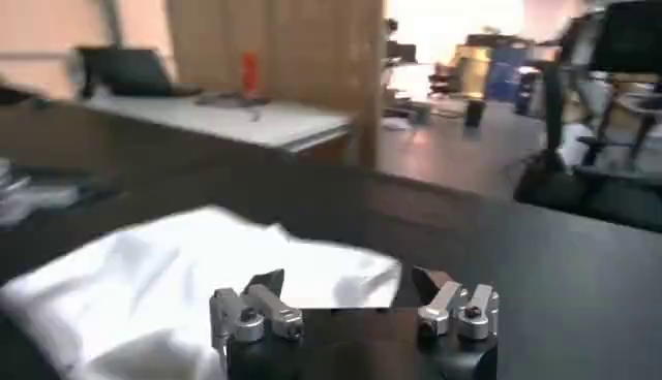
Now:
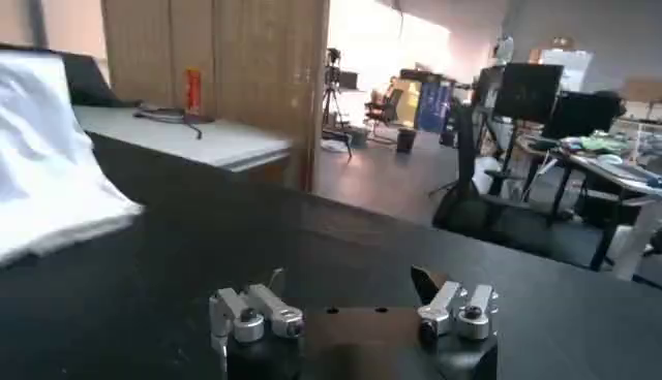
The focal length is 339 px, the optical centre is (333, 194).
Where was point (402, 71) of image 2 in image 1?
[469, 37]
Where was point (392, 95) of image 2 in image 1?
[458, 64]
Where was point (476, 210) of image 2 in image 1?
[567, 183]
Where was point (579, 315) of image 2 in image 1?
out of view
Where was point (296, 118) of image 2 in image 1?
[354, 94]
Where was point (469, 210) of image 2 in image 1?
[559, 183]
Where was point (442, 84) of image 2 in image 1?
[515, 47]
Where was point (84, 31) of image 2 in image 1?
[153, 31]
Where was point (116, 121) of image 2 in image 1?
[178, 109]
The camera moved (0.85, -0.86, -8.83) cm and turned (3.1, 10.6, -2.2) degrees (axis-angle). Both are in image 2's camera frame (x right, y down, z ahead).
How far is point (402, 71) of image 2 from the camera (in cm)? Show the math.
Same point in image 1: (469, 37)
Lens distortion: small
Without the rotation = (469, 37) rotated by (-3.1, -10.6, 2.2) degrees = (403, 70)
Disparity in x = 403 - 402 = 1 px, too small to triangulate
Depth by eye ≈ 615.4 cm
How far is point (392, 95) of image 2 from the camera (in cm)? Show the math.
Same point in image 1: (458, 64)
Lens distortion: small
Without the rotation = (458, 64) rotated by (-3.1, -10.6, 2.2) degrees = (393, 94)
Disparity in x = 393 - 392 = 1 px, too small to triangulate
Depth by eye ≈ 597.0 cm
